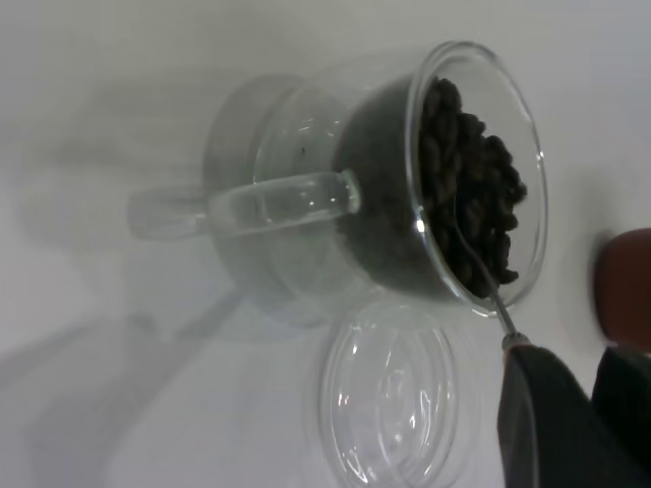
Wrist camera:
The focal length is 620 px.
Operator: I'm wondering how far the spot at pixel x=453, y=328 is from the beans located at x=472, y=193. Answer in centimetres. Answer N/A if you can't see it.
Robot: 13.0 cm
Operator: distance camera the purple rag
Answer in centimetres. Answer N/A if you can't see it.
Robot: N/A
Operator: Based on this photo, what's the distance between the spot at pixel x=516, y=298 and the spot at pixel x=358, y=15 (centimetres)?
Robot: 15.9 cm
